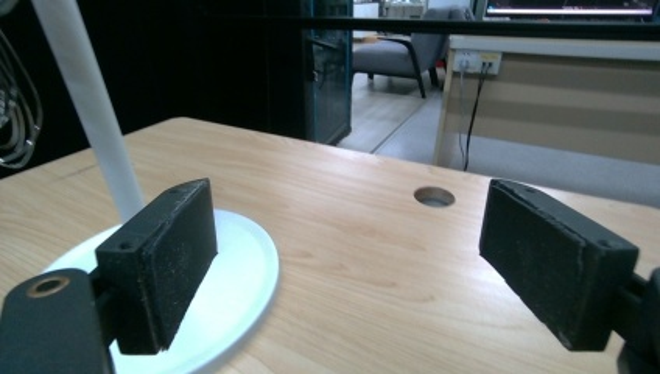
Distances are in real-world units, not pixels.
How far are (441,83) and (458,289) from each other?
3.348 metres

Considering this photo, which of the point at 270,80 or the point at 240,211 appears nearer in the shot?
the point at 240,211

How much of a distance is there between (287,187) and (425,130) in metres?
2.120

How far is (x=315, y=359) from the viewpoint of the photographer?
235 millimetres

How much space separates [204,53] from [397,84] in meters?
2.463

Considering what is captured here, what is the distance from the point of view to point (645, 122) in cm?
120.2

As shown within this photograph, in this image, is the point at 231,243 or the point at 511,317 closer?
the point at 511,317

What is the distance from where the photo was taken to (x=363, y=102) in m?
3.028

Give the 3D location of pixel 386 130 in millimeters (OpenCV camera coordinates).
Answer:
(410, -401, 2405)

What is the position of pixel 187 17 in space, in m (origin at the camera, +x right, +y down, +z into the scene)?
(-0.561, -0.668, 1.332)

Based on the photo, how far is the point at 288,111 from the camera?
1.575 m

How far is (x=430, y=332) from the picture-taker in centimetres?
25.2

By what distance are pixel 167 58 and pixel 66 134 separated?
1.480 ft

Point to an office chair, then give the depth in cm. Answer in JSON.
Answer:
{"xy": [389, 59], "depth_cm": 298.6}

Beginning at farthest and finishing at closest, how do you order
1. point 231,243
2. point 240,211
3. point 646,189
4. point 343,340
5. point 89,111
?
point 646,189
point 240,211
point 231,243
point 343,340
point 89,111

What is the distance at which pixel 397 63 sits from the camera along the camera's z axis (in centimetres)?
299.2

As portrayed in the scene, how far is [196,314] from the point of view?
0.844 feet

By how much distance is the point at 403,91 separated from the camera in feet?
10.845
